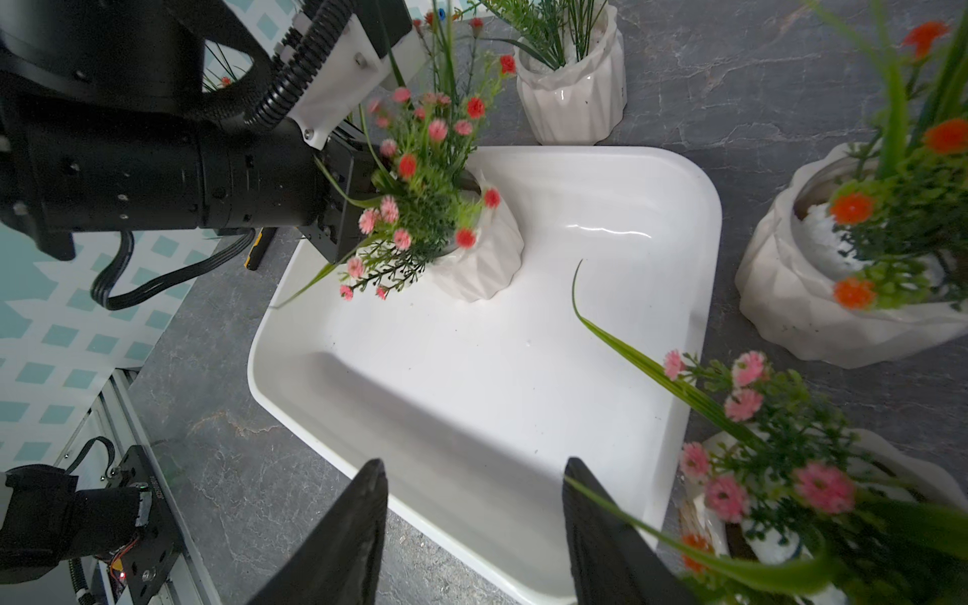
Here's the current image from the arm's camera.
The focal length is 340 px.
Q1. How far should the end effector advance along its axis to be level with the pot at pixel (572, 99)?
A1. 0.25m

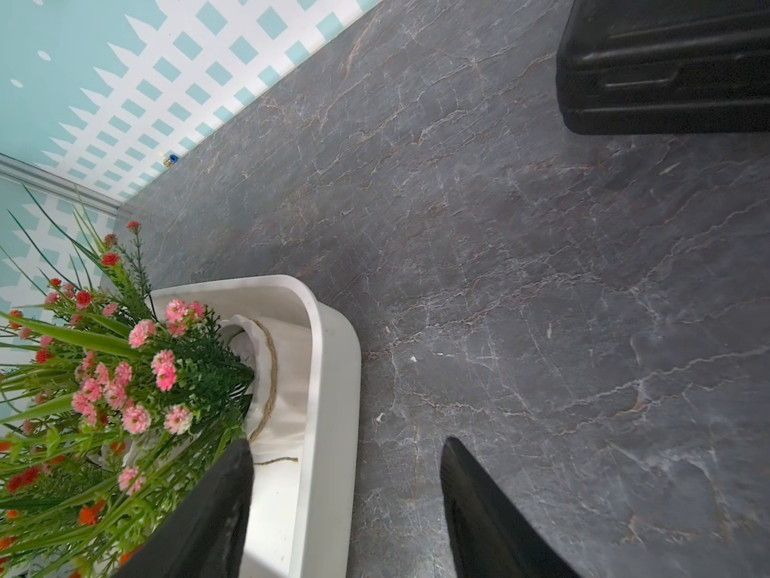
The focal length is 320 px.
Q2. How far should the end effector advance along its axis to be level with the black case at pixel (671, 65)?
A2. 0.10m

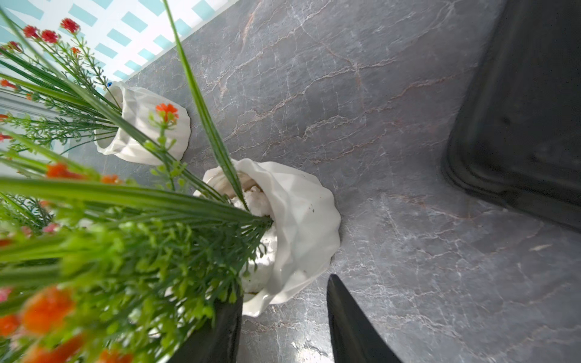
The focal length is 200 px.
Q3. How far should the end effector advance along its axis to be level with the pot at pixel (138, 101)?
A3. 0.18m

